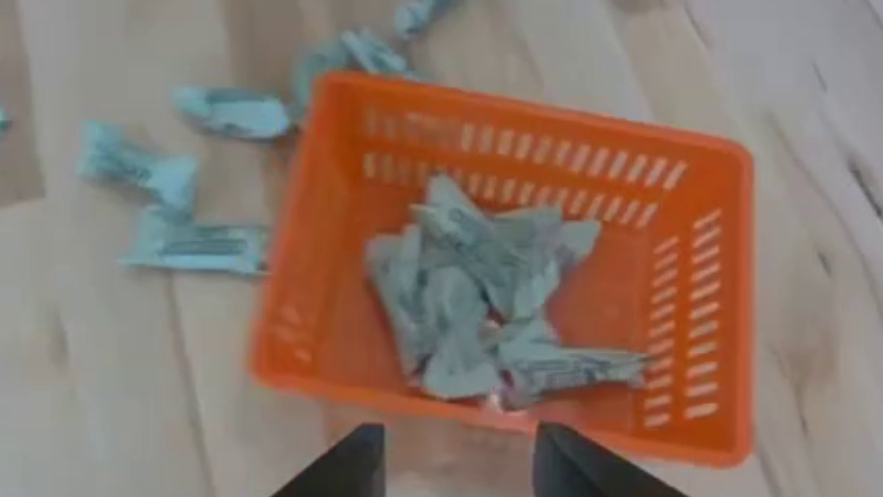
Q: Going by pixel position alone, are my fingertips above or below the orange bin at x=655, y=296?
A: Below
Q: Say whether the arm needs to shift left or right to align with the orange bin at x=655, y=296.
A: Right
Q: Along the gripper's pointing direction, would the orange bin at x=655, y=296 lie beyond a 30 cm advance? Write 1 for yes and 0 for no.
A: 0
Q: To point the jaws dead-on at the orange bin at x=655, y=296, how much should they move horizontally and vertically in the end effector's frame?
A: Right by 9.0 cm, down by 2.3 cm
